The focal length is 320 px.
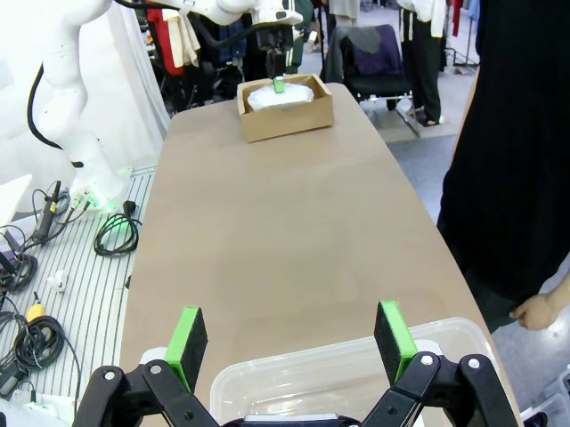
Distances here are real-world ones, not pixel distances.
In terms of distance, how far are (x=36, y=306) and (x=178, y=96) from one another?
192.5cm

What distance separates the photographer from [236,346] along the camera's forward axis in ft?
1.526

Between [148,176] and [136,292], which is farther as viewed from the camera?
[148,176]

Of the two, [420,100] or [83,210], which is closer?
[83,210]

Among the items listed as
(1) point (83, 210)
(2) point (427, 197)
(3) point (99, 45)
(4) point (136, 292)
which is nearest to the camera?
(4) point (136, 292)

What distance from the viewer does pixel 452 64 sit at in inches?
131.75

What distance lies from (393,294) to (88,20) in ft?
2.858

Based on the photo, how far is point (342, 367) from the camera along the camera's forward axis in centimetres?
37.4

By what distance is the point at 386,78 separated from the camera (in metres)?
2.258

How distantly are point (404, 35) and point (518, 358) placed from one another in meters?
2.210

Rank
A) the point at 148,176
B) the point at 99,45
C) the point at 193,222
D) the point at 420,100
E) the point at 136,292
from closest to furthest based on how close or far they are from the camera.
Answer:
1. the point at 136,292
2. the point at 193,222
3. the point at 148,176
4. the point at 99,45
5. the point at 420,100

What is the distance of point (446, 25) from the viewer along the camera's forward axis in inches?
108.31

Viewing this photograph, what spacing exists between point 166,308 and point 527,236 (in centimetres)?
66.4

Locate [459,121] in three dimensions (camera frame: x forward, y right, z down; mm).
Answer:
(2447, 1505, -853)

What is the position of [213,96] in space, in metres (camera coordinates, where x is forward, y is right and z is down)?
(3.062, -0.722, -1.244)

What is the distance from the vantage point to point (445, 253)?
53.0 cm

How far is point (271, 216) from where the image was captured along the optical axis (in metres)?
0.646

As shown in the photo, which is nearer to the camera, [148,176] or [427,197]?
[148,176]

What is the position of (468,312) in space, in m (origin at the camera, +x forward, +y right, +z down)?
(0.446, 0.292, 0.148)

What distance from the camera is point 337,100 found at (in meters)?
0.958

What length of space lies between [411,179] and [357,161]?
1431 mm

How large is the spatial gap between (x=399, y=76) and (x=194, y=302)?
239.4 cm

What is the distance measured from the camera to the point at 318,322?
47.9 centimetres
